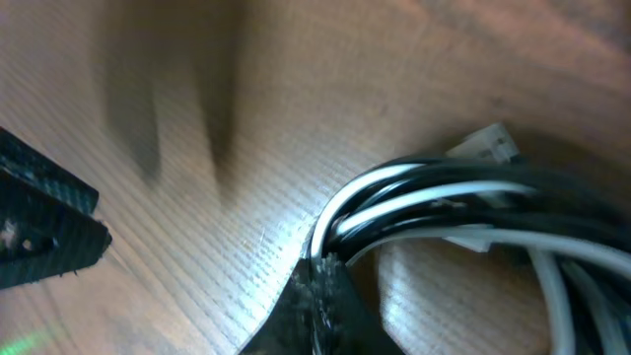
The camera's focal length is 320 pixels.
Q1. What distance separates the surface at (426,295) from the camera?
A. 11.9 cm
B. 7.4 cm
C. 19.1 cm
A1. A

Q2. Depth check: which is nearer the camera, the surface at (494,199) or the surface at (102,163)?
A. the surface at (494,199)
B. the surface at (102,163)
A2. A

Q3. As seen in the photo, which lies farther from the camera: the surface at (427,245) or the surface at (348,339)?
A. the surface at (427,245)
B. the surface at (348,339)
A3. A

Q4. What distance is there between the surface at (494,199) and the surface at (427,245)?
A. 3.0 cm
B. 6.2 cm
A4. A

Q5. Not the pixel distance, the real one: how far is the surface at (102,163) from the surface at (348,339)?
A. 27.6 cm
B. 19.4 cm
A5. B

Q6. From where this photo was taken, how far away is the surface at (117,109)?
A. 11.2 cm
B. 4.0 cm
C. 6.7 cm
D. 18.6 cm
A6. D

